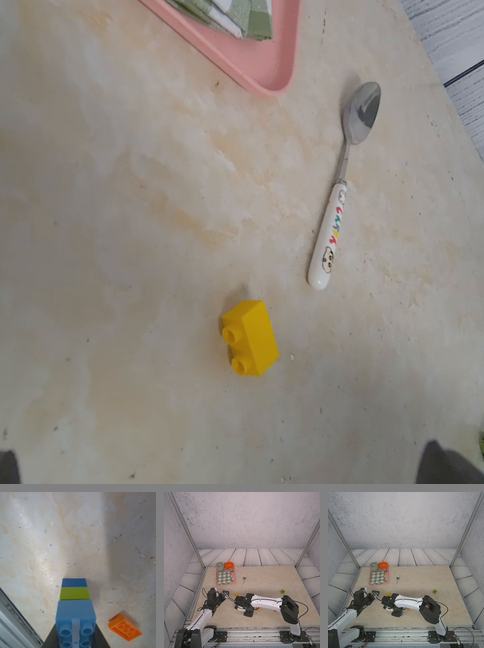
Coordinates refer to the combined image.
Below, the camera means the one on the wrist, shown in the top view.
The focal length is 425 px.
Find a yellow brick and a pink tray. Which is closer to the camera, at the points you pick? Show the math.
Yellow brick: pixel (250, 338), depth ≈ 21.7 cm
Pink tray: pixel (261, 64), depth ≈ 27.2 cm
Compare the depths: 21.7 < 27.2
Closer: yellow brick
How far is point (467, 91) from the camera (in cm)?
58.0
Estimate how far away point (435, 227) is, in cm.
47.9
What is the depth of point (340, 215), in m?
0.327
